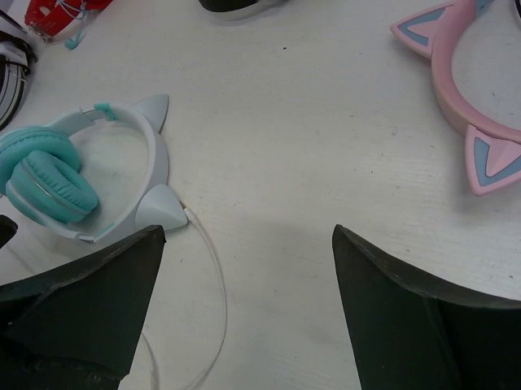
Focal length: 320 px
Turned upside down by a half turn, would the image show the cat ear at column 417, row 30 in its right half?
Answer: No.
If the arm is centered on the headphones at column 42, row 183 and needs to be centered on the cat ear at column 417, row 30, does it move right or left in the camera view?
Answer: Right.
